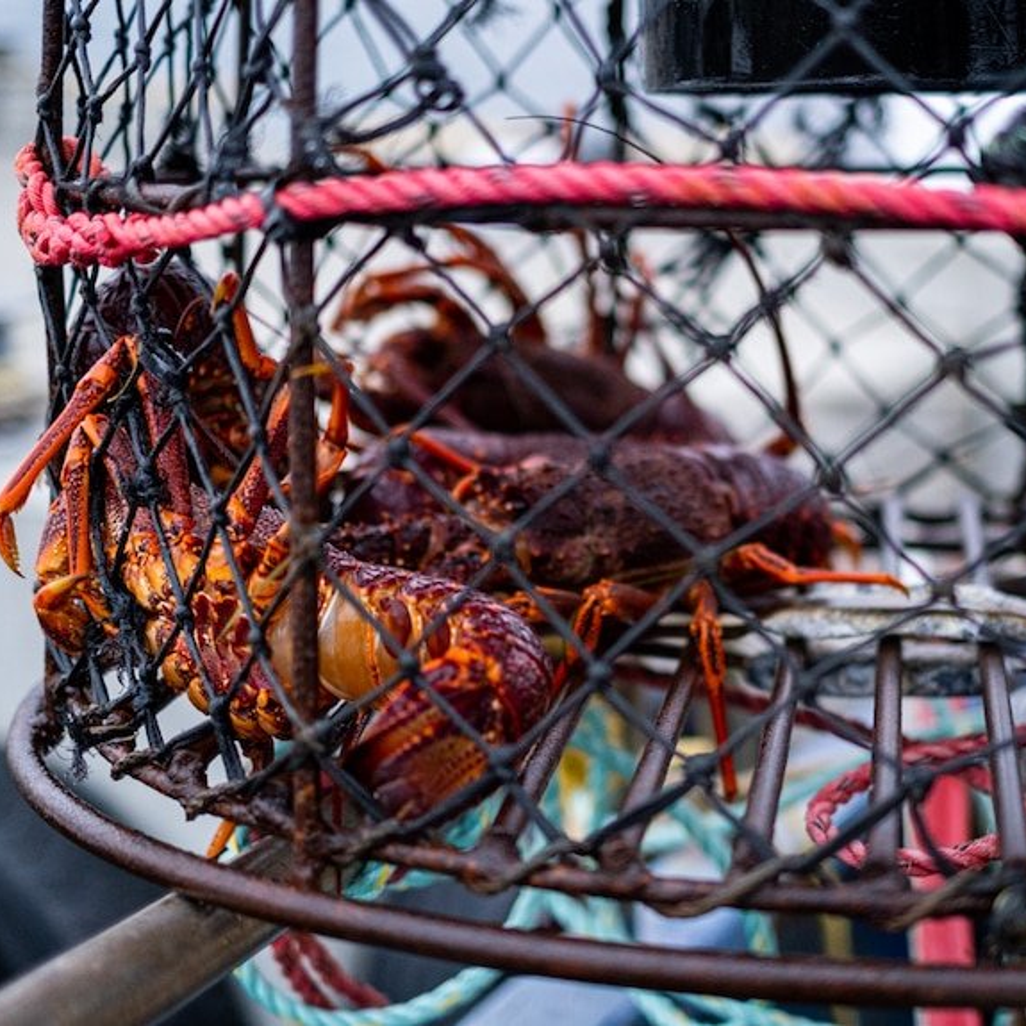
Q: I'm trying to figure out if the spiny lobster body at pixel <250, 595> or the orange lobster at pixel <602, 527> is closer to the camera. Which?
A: The spiny lobster body.
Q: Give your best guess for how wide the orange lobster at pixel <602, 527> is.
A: About 12.7 centimetres.
